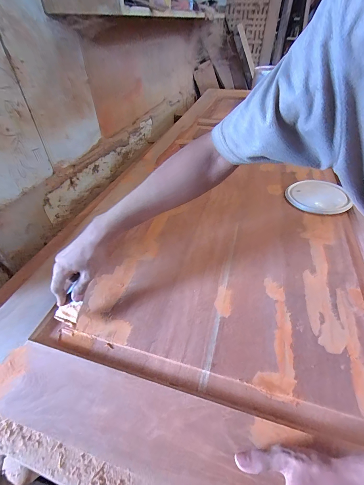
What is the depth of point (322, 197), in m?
0.686
